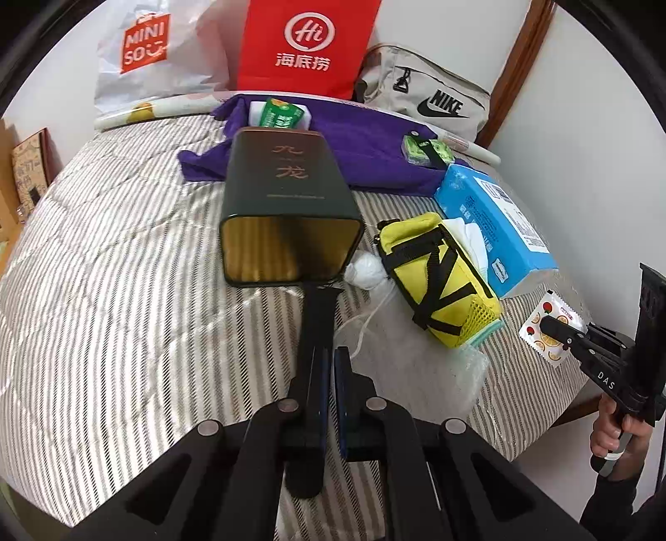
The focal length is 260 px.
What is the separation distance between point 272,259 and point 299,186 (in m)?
0.045

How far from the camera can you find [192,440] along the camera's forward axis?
0.057 meters

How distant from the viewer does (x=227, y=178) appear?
0.133m

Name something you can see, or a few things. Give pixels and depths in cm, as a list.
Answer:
- fruit-printed sachet [548, 305]: 19.2 cm
- striped bed [125, 271]: 14.4 cm
- yellow pouch [437, 275]: 17.2 cm
- dark box [287, 208]: 12.2 cm
- flat black strip [319, 316]: 15.6 cm

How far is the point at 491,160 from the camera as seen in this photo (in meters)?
0.492

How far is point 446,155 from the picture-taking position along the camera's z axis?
315mm

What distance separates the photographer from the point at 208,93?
0.278 m

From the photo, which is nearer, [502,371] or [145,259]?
[145,259]

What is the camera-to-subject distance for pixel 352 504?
105 millimetres

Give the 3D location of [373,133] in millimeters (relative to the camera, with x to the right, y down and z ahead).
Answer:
(73, -254, 359)

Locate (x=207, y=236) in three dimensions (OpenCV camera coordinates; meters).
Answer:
(-0.094, -0.040, 0.179)

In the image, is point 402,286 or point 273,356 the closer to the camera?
point 273,356

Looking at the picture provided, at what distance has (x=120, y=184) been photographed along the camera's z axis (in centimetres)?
18.9

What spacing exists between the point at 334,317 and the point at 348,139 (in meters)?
0.286

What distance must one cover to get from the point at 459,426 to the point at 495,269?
0.686ft

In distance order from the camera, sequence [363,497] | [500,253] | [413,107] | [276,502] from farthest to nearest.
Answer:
[413,107] → [500,253] → [363,497] → [276,502]

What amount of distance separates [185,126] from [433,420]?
447mm

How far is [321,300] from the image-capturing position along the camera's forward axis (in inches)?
6.35
